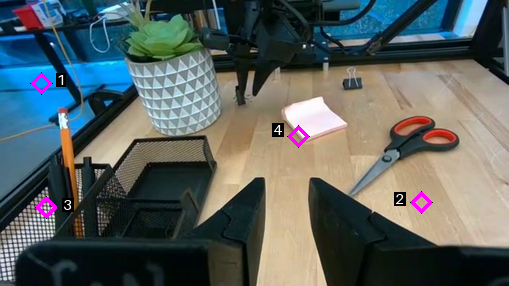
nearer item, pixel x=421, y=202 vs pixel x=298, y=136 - pixel x=421, y=202
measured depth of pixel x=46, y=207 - 0.332 meters
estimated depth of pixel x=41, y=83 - 2.923 meters
